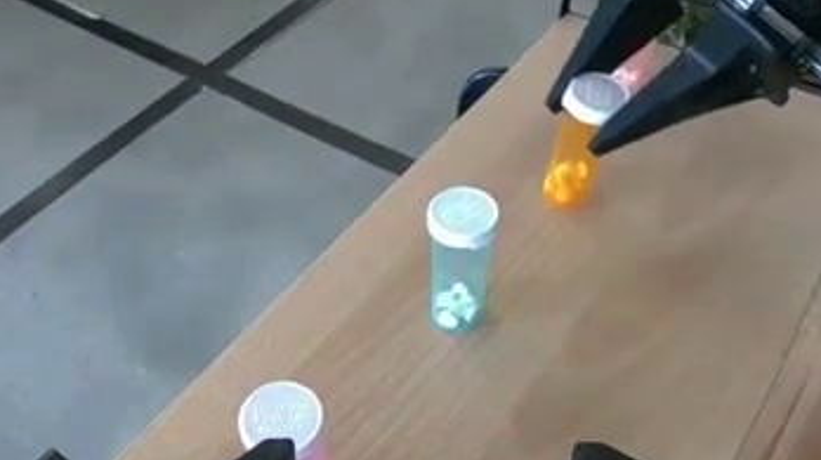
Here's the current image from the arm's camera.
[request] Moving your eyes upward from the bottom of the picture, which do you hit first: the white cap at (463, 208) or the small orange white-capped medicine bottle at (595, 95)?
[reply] the white cap
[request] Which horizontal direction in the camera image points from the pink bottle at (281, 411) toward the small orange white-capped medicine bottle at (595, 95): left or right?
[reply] right
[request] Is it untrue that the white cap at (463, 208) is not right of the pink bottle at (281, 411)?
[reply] yes
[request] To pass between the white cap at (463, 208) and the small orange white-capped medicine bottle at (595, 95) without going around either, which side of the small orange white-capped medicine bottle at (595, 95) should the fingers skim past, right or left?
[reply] left
